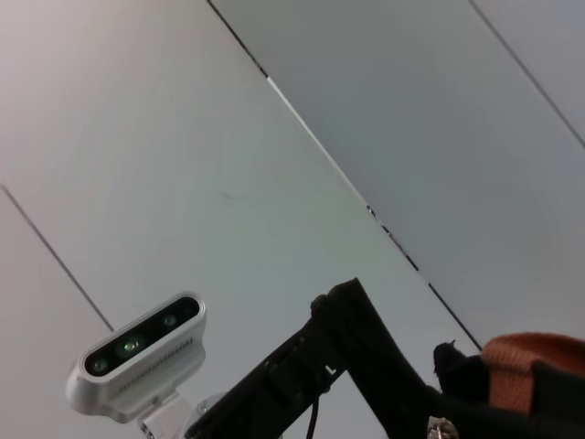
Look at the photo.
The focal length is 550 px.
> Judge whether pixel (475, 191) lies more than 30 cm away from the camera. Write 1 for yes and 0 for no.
1
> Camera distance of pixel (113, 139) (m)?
About 0.824 m
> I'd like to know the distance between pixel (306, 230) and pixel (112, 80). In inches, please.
About 14.6 in
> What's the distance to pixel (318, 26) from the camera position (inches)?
About 28.4 in
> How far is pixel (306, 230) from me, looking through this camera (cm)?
About 86.7 cm
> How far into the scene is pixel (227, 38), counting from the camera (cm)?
About 89.0 cm
